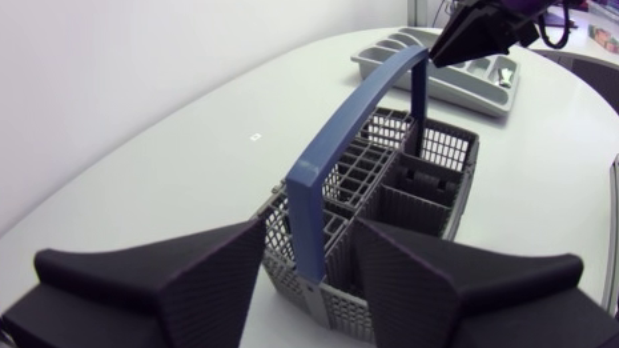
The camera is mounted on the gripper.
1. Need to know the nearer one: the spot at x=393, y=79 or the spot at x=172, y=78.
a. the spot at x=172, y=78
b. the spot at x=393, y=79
b.
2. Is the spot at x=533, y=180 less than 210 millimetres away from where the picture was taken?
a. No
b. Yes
a.
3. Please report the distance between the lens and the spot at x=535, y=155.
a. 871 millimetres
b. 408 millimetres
b.
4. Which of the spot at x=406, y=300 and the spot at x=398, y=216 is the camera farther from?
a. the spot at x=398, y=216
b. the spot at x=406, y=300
a.
